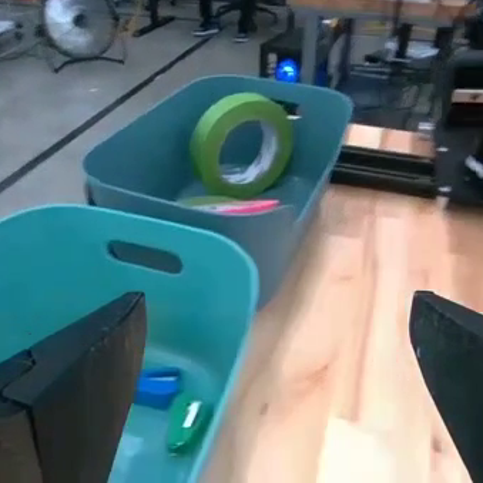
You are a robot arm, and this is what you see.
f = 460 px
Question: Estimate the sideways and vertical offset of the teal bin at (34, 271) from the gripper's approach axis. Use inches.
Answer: left: 6, then down: 3

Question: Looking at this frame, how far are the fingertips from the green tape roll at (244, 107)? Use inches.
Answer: 16

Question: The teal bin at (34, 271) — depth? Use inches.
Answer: 13

